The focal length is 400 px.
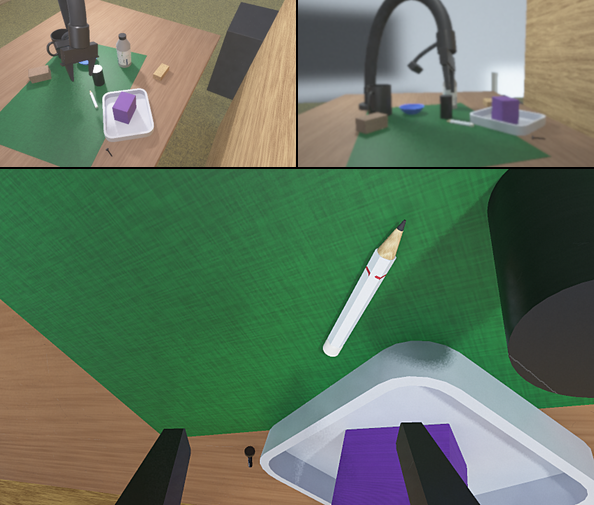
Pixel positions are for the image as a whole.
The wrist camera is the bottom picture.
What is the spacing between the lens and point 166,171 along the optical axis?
0.183m

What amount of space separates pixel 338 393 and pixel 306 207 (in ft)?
0.390

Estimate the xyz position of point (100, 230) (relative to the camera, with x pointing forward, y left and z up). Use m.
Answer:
(0.219, 0.108, 0.058)

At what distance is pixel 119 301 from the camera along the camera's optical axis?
259 millimetres

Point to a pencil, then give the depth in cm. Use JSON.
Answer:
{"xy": [364, 291], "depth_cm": 19.2}

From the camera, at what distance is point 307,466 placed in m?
0.345

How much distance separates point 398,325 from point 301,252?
0.066m

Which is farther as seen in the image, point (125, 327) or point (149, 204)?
point (125, 327)

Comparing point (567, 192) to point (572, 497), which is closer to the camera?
point (567, 192)

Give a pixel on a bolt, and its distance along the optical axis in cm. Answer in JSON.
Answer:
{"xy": [249, 453], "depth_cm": 35.3}

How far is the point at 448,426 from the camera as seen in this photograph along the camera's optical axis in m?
0.255

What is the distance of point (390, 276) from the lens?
0.193 metres

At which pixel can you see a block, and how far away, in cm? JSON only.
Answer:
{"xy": [380, 466], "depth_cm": 25.7}

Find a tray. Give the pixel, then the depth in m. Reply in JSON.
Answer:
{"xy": [475, 437], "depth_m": 0.262}

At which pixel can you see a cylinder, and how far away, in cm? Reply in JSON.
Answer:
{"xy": [546, 275], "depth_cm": 10.0}

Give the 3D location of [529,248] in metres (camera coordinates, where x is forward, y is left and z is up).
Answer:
(0.111, -0.065, 0.025)

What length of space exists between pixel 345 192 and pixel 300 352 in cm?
10.8

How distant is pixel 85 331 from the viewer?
11.51 inches

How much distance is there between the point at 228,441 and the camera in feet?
1.193

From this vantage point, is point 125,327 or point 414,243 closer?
point 414,243

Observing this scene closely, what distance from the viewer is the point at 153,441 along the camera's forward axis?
0.405m

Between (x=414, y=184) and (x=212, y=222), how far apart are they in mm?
96
